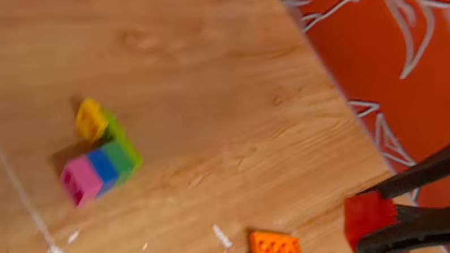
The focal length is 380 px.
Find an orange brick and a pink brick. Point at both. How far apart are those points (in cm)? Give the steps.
Orange brick: at (277, 249), depth ≈ 43.0 cm
Pink brick: at (81, 181), depth ≈ 33.3 cm
Difference across the image ≈ 21.0 cm
Depth difference = 43.0 - 33.3 = 9.7 cm
Straight-line distance = √(difference across the image² + depth difference²) = √(21.0² + 9.7²) = 23.1 cm
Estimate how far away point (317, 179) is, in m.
0.535
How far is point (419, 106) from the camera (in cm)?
66.1
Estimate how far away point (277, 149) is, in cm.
52.5
